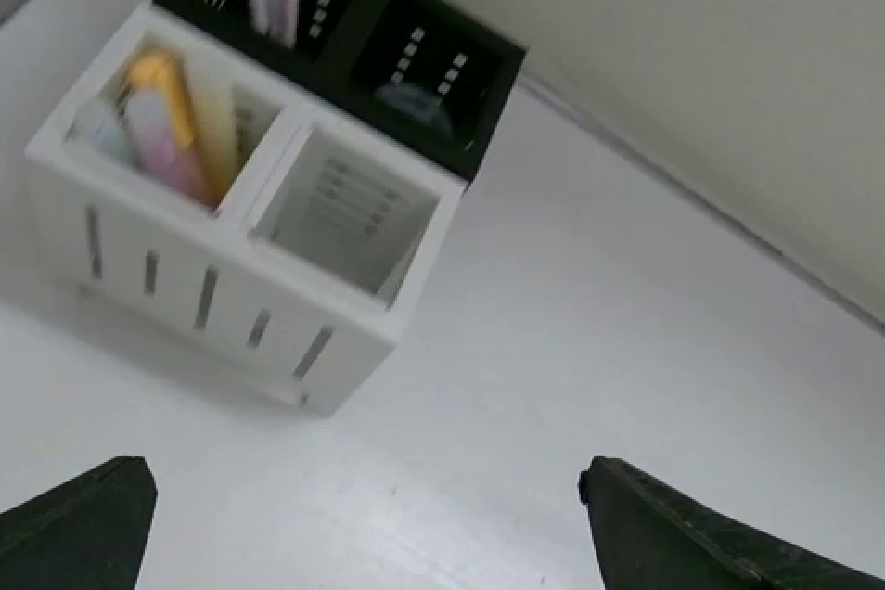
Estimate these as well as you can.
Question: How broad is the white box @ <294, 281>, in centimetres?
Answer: 18.7 cm

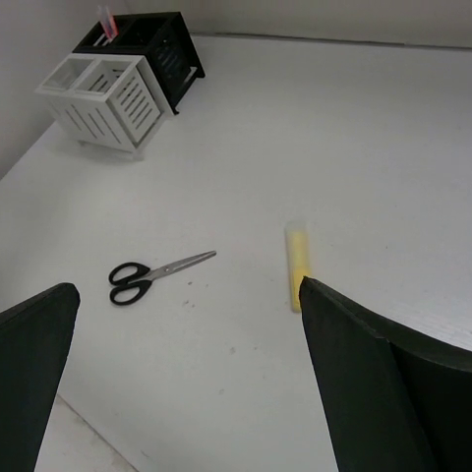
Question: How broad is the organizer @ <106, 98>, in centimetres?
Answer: 20.9 cm

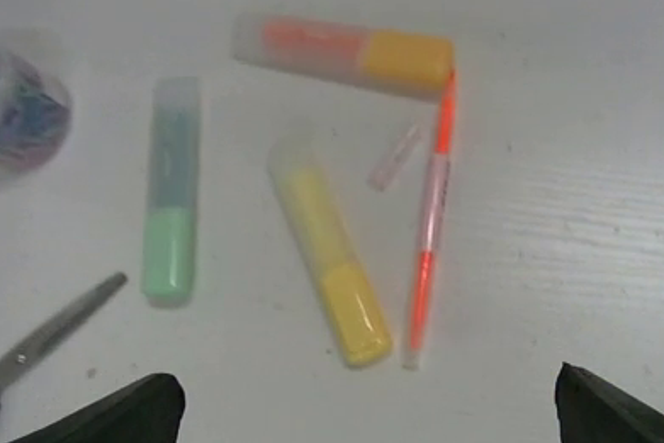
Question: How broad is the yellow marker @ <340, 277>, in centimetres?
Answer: 2.4 cm

